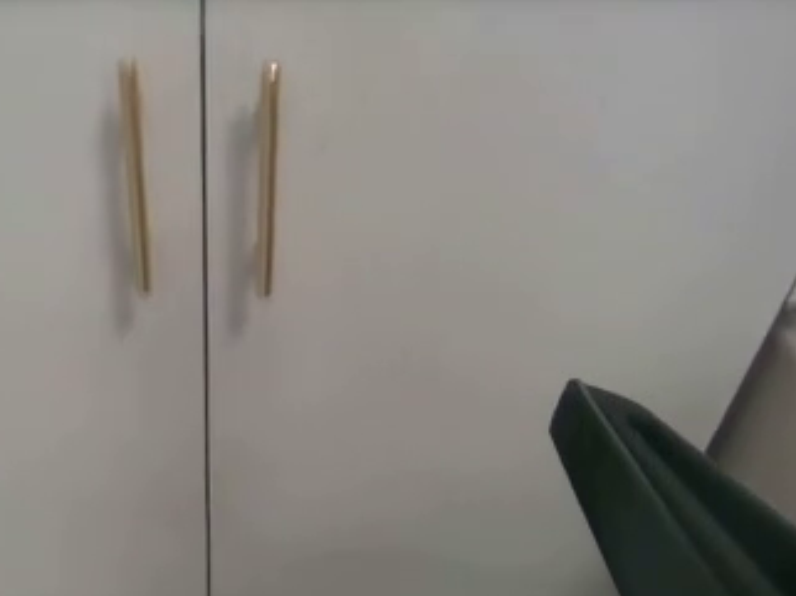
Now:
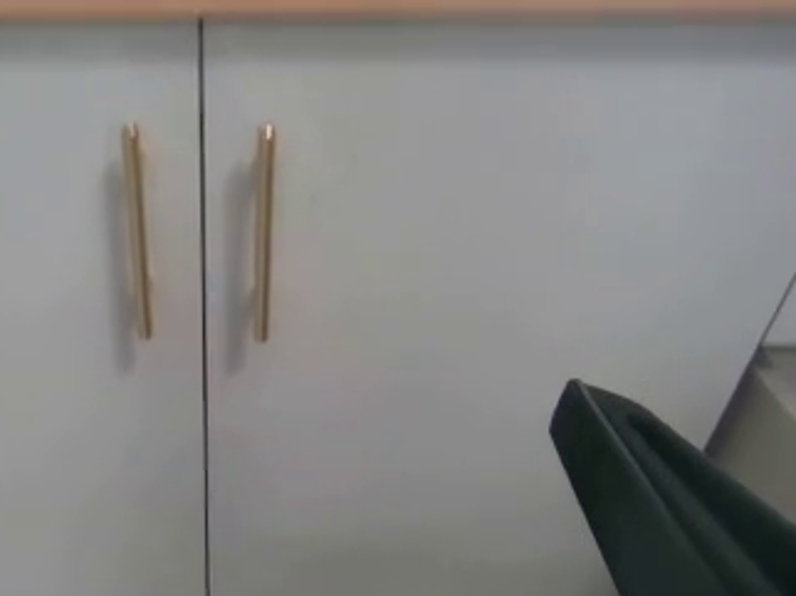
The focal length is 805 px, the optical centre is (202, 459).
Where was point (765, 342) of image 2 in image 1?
[788, 306]
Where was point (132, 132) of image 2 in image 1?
[129, 69]
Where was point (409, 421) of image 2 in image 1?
[417, 388]
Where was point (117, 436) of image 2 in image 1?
[115, 404]
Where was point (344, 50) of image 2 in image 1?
out of view
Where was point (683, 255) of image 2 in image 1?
[705, 209]
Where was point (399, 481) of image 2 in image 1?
[406, 451]
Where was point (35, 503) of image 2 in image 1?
[31, 475]
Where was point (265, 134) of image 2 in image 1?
[269, 75]
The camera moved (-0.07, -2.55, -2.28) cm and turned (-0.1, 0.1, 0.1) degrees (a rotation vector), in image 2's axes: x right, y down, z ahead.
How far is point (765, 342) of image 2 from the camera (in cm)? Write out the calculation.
In image 1: (788, 306)
Lens distortion: too large to triangulate
Depth by eye ≈ 57.1 cm
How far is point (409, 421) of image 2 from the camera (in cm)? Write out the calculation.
In image 1: (417, 388)
Lens distortion: small
Corrected for the turn = (417, 388) rotated by (0.1, -0.1, -0.1) degrees = (415, 386)
Disparity in y = 386 − 421 = -35 px
Pixels from centre = 386 − 459 = -73 px
Depth = (focal length × move down − pixels from centre × move ahead) / disparity = (805 × (-2.55) − (-73) × (-2.28)) / (-35) = (-2052.75 − 166.44) / (-35) = -2219.19 / (-35) = 63.4 cm
